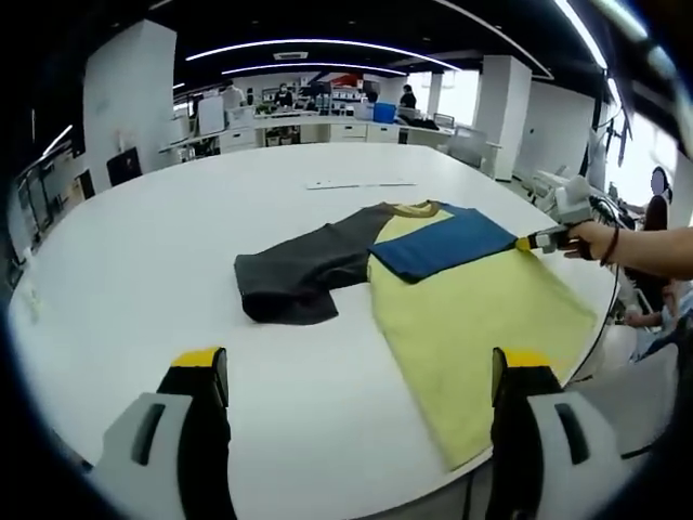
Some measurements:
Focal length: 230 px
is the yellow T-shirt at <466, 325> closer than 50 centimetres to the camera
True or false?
true

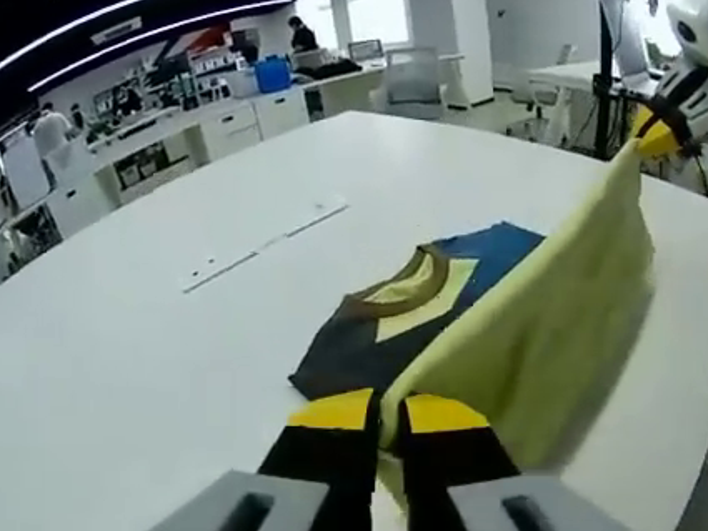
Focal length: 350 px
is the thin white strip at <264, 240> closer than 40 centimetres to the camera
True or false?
false

